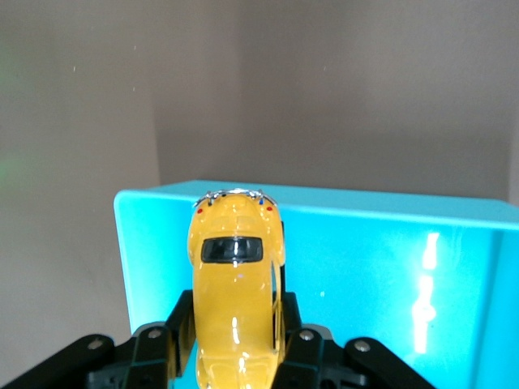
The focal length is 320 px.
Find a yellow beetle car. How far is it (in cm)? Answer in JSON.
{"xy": [235, 242], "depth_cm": 13.9}
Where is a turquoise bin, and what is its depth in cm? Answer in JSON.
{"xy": [413, 271], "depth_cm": 28.9}
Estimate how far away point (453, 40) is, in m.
0.238
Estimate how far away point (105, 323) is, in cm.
45.6
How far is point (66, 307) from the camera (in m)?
0.479
